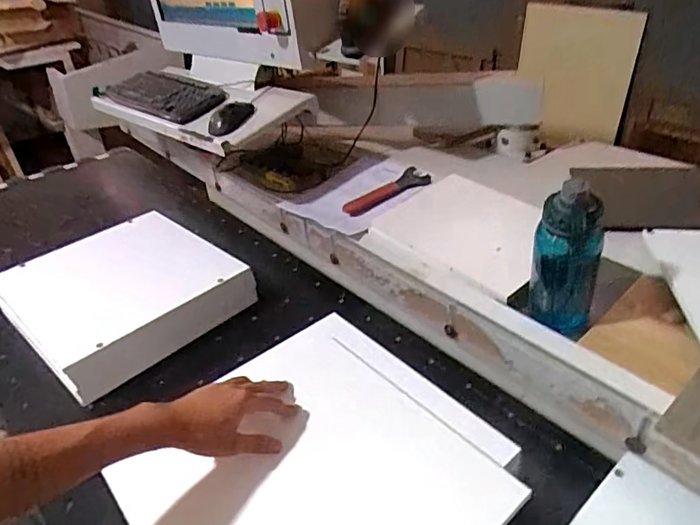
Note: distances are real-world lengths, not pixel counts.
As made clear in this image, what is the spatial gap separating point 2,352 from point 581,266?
3.319ft

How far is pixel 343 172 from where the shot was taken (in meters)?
1.19

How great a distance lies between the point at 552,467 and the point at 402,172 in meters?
0.70

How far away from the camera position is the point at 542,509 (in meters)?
0.61

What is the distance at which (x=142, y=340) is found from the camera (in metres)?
0.88

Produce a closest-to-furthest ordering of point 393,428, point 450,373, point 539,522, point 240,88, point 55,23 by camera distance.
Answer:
point 539,522
point 393,428
point 450,373
point 240,88
point 55,23

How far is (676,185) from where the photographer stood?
950 millimetres

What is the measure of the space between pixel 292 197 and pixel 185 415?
0.65 metres

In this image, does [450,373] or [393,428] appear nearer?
[393,428]

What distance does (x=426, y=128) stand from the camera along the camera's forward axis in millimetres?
1346

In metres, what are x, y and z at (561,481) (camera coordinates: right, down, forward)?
(0.271, 0.279, 0.640)

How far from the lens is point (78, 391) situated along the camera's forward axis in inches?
32.49

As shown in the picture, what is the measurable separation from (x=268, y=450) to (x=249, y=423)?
42mm

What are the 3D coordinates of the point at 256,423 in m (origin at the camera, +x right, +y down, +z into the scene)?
(-0.113, 0.196, 0.635)

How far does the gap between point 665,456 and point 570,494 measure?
122 millimetres

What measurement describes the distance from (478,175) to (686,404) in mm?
776

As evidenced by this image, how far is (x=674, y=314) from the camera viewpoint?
71.5 cm

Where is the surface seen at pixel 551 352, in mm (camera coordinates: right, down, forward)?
(270, 120, 671)

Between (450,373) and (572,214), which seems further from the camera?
(450,373)

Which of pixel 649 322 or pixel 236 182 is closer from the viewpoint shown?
pixel 649 322

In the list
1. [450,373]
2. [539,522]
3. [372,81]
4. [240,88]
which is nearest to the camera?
[539,522]

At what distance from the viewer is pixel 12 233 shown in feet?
4.41

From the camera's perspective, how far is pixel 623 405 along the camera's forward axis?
1.999 ft
